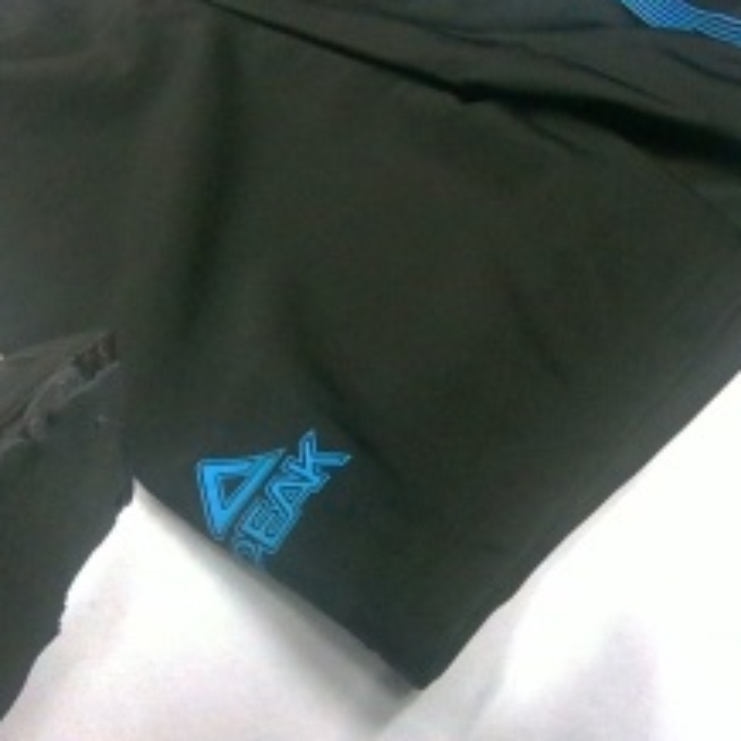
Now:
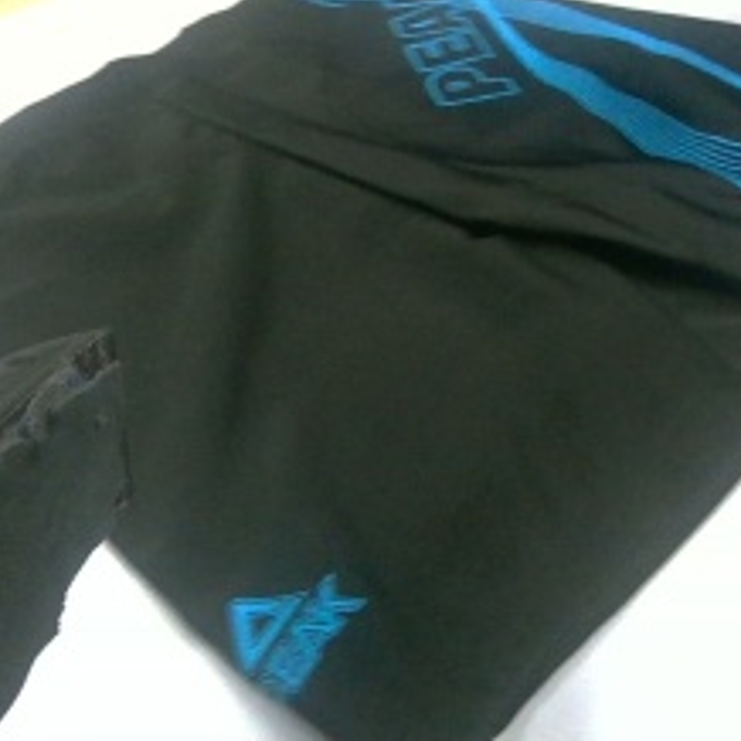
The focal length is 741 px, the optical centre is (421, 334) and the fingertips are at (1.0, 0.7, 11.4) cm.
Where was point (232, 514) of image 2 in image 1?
[202, 378]
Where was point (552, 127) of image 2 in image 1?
[548, 0]
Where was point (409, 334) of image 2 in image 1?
[396, 198]
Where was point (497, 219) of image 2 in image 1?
[492, 80]
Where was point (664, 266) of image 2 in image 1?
[674, 133]
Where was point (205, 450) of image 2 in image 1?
[170, 311]
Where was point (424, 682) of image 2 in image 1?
[422, 541]
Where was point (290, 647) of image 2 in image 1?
[266, 506]
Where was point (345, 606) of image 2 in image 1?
[327, 462]
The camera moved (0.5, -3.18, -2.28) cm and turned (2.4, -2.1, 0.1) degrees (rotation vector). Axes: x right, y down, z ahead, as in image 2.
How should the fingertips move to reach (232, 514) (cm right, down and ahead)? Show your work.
Match in image 1: (202, 378)
Lens distortion: small
With the camera's turn undone = (202, 378) rotated by (-2.4, 2.1, -0.1) degrees = (231, 409)
Disparity in y = 409 - 514 = -105 px
Pixels from centre = 409 - 334 = 75 px
Depth = (focal length · move down - pixels from centre · move ahead) / disparity = (741 · (-3.18) - 75 · (-2.28)) / (-105) = (-2356.38 - (-171)) / (-105) = -2185.38 / (-105) = 20.8 cm
Right of the camera = (x - centre x) · depth / focal length = (232 - 421) · 20.8 / 741 = -5.3 cm
Down from the camera = (y - centre y) · depth / focal length = (514 - 334) · 20.8 / 741 = 5.1 cm
From the fingertips = (right, down, depth) - fingertips = (-5.3, 5.1, 20.8) - (1.0, 0.7, 11.4) = (-6.3, 4.4, 9.4) cm
If I closed now, would that point be between the fingertips? no
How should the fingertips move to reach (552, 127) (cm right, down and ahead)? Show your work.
Match in image 1: (548, 0)
Lens distortion: small
With the camera's turn undone = (548, 0) rotated by (-2.4, 2.1, -0.1) degrees = (573, 34)
Disparity in y = 34 - 127 = -93 px
Pixels from centre = 34 - 334 = -300 px
Depth = (focal length · move down - pixels from centre · move ahead) / disparity = (741 · (-3.18) - (-300) · (-2.28)) / (-93) = (-2356.38 - 684) / (-93) = -3040.38 / (-93) = 32.7 cm
Right of the camera = (x - centre x) · depth / focal length = (552 - 421) · 32.7 / 741 = 5.8 cm
Down from the camera = (y - centre y) · depth / focal length = (127 - 334) · 32.7 / 741 = -9.1 cm
From the fingertips = (right, down, depth) - fingertips = (5.8, -9.1, 32.7) - (1.0, 0.7, 11.4) = (4.8, -9.8, 21.3) cm
If I closed now, would that point be between the fingertips? no
